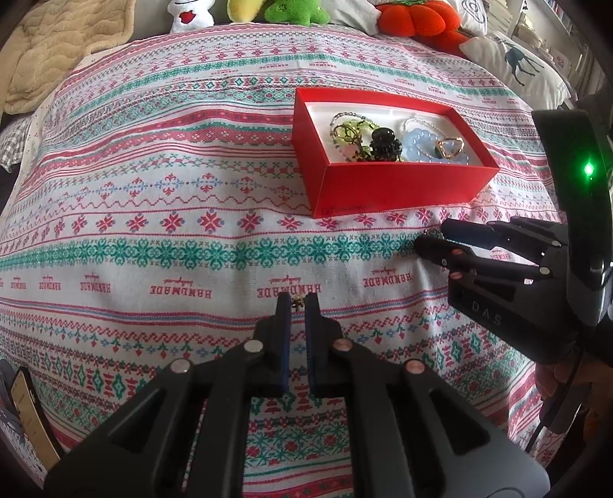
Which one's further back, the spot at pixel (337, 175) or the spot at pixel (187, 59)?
It's the spot at pixel (187, 59).
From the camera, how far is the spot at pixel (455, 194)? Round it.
0.18m from the camera.
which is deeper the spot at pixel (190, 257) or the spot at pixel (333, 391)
It's the spot at pixel (190, 257).
